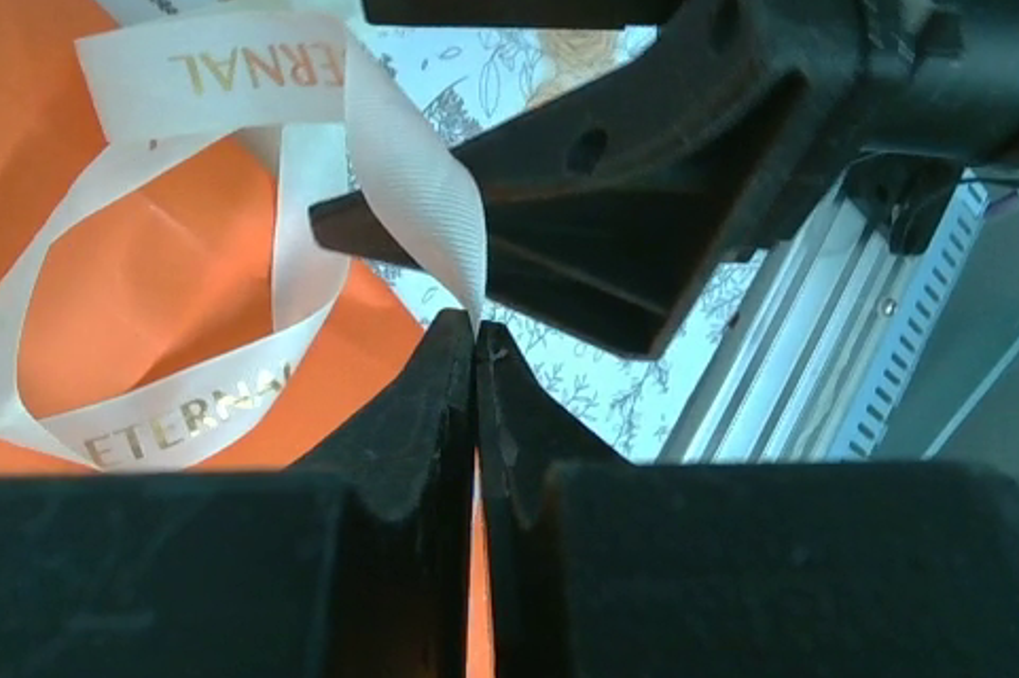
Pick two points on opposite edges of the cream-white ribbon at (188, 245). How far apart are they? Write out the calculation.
Physical span ≈ 11.2 cm
Opposite edges: (87, 40), (269, 409)
Span in pixels = √((269 − 87)² + (409 − 40)²) = 411 px
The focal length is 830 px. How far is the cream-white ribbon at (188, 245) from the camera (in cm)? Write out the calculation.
Distance from the camera = focal length × physical span ÷ span in pixels = 830 × 11.2 ÷ 411 = 22.6 cm
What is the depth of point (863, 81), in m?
0.097
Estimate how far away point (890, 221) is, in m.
0.424
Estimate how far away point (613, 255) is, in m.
0.161
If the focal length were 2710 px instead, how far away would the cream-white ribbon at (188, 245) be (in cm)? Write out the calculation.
Distance from the camera = focal length × physical span ÷ span in pixels = 2710 × 11.2 ÷ 411 = 73.8 cm
